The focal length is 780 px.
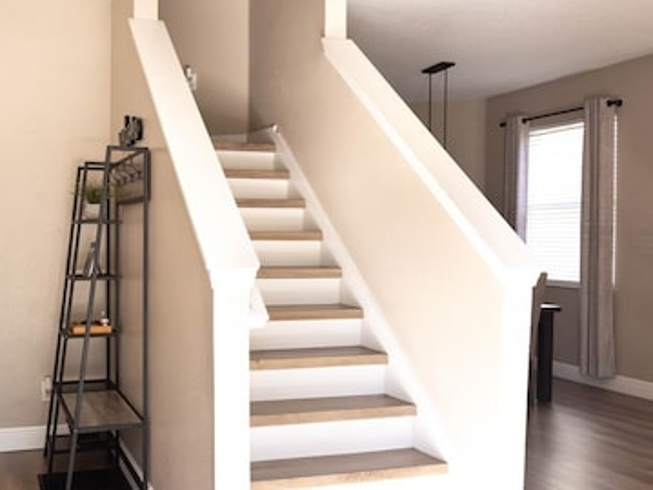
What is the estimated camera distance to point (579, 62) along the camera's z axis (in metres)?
6.23

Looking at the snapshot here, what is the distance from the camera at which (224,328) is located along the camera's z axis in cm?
242

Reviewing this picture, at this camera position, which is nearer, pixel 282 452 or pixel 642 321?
pixel 282 452

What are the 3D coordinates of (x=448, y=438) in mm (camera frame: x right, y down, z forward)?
(468, 752, 3100)

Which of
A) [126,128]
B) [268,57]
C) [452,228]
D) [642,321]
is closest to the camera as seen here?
[452,228]

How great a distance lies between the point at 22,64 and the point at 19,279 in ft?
4.09

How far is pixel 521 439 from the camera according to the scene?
2.82 metres

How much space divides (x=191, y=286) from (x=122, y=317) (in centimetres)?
144

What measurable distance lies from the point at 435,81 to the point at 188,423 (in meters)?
4.93

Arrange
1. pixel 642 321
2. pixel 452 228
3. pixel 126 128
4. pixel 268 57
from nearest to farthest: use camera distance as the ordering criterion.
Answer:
pixel 452 228, pixel 126 128, pixel 268 57, pixel 642 321

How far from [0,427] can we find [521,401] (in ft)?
9.92

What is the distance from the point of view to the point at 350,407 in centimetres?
322

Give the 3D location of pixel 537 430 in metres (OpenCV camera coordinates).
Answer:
(1.31, 1.17, 5.07)

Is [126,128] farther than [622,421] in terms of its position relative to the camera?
No

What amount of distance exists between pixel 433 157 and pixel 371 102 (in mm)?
518

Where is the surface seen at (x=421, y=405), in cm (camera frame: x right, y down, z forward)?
(38, 66, 325)

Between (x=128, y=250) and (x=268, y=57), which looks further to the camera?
(x=268, y=57)

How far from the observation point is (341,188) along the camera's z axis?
158 inches

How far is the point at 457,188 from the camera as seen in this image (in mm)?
3138

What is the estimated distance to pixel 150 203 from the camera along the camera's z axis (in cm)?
339

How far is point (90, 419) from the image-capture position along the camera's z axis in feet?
11.2

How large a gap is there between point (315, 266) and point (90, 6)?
205cm

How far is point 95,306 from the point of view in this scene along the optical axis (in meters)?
4.49
